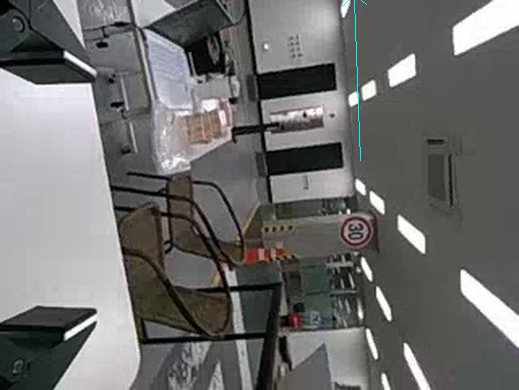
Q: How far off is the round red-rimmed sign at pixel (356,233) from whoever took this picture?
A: 4.86 meters.
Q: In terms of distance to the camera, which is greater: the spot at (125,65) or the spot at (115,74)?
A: I think the spot at (125,65).
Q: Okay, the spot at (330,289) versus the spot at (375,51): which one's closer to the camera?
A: It's the spot at (375,51).
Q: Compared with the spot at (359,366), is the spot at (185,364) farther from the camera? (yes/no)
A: No.
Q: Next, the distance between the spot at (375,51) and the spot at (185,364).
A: About 6.10 meters apart.
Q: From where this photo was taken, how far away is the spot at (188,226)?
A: Roughly 2.07 meters from the viewpoint.
